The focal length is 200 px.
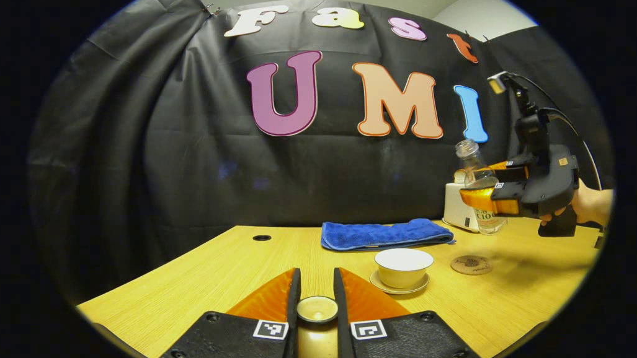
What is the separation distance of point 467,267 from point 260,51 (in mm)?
936

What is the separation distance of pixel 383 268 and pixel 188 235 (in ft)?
2.034

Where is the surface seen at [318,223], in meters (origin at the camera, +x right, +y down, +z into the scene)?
(0.000, 0.170, 0.644)

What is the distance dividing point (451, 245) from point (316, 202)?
0.429 metres

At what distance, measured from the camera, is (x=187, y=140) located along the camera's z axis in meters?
0.551

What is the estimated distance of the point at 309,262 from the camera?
0.347 metres

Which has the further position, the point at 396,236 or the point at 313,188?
the point at 313,188

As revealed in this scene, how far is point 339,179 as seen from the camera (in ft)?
2.035

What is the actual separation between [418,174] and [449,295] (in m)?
0.498

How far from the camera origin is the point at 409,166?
0.607 metres

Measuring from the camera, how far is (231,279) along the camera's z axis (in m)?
0.255

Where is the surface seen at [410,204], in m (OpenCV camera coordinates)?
(0.315, 0.099, 0.624)

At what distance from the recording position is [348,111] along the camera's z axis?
588 millimetres

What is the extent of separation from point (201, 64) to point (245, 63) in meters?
0.194

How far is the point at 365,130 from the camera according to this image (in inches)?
22.43

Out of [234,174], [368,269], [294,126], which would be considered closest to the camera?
[368,269]

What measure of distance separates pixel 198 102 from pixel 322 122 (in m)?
0.456

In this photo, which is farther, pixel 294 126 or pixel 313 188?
pixel 313 188

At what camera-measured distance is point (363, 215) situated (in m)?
0.635

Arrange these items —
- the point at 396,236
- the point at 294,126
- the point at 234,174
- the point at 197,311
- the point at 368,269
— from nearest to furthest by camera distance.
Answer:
the point at 197,311
the point at 368,269
the point at 396,236
the point at 294,126
the point at 234,174

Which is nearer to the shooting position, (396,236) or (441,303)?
(441,303)

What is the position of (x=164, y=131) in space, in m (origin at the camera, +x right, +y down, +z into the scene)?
(-0.511, -0.184, 0.498)

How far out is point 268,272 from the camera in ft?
0.965
